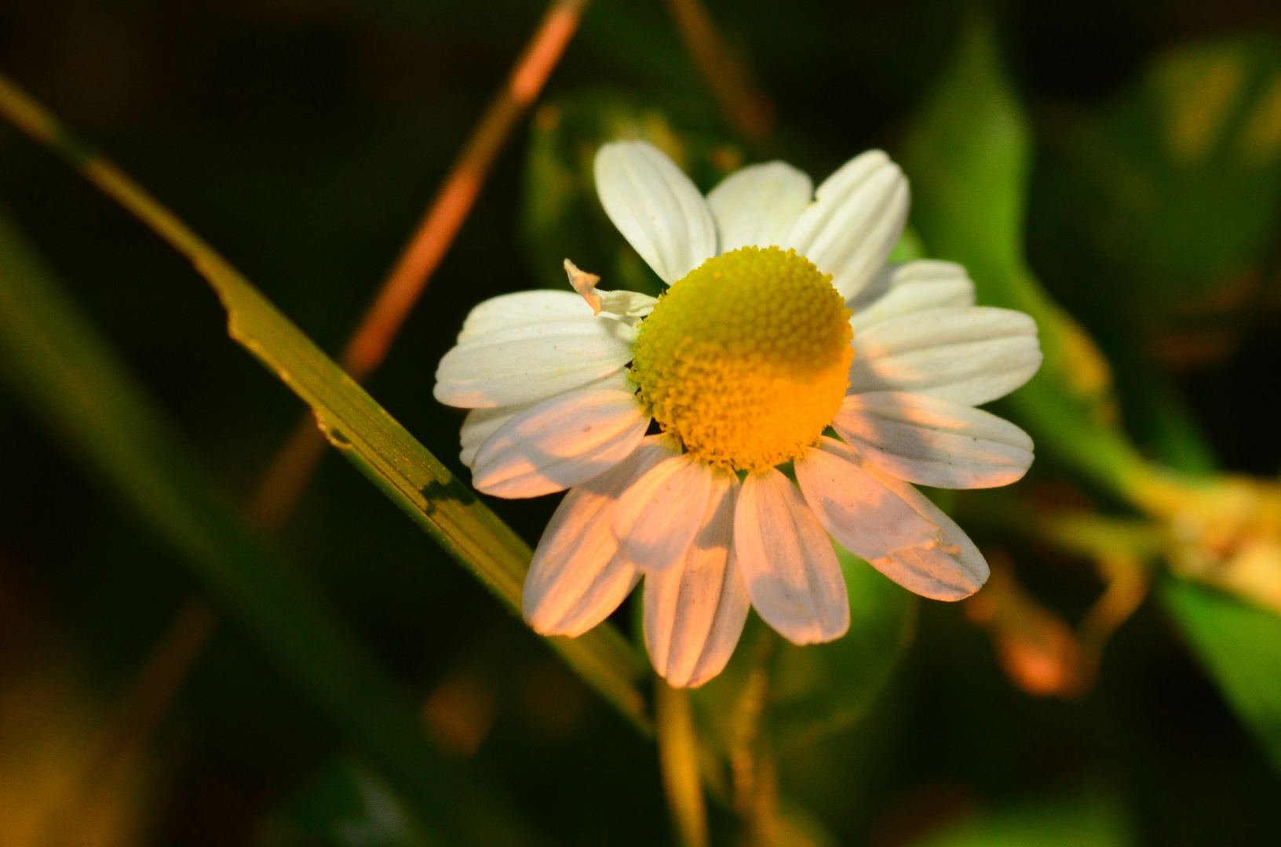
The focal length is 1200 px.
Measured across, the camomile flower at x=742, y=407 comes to 2.2 centimetres.
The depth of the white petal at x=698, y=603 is 4.5 centimetres.
